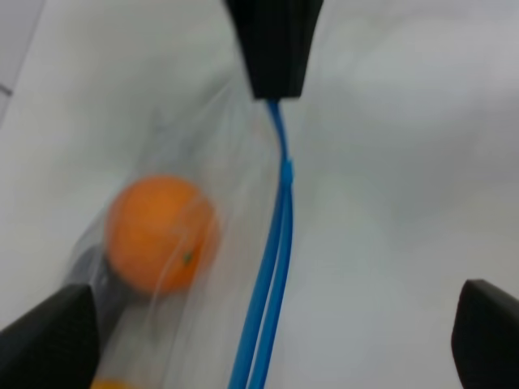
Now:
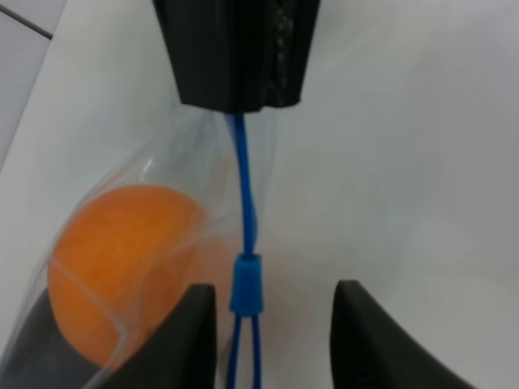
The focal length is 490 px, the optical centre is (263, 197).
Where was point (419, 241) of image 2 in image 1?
[342, 195]
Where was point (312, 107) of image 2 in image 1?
[262, 127]
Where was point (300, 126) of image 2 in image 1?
[255, 139]
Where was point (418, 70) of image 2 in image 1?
[327, 102]
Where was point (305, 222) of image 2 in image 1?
[269, 197]
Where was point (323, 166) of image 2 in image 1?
[275, 162]
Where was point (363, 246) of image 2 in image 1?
[310, 204]
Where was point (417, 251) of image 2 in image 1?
[342, 201]
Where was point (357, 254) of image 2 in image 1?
[306, 210]
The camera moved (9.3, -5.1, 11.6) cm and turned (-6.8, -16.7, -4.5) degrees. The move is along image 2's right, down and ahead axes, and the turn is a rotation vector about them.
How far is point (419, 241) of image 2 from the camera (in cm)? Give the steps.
Match in image 1: (342, 195)
Lens distortion: small
Corrected for the turn = (342, 195) rotated by (6.8, 16.7, 4.5) degrees = (504, 146)
Disparity in y = 146 - 241 = -95 px
Pixels from centre = 146 - 197 = -51 px
Depth = (focal length * move down - pixels from centre * move ahead) / disparity = (490 * (-5.1) - (-51) * 11.6) / (-95) = (-2499 - (-591.6)) / (-95) = -1907.4 / (-95) = 20.1 cm
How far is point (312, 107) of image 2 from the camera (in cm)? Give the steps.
Match in image 1: (262, 127)
Lens distortion: small
Corrected for the turn = (262, 127) rotated by (6.8, 16.7, 4.5) degrees = (419, 67)
Disparity in x = 419 - 312 = 107 px
Pixels from centre = 419 - 263 = 156 px
Depth = (focal length * move right - pixels from centre * move ahead) / disparity = (490 * 9.3 - 156 * 11.6) / 107 = (4557 - 1809.6) / 107 = 2747.4 / 107 = 25.7 cm
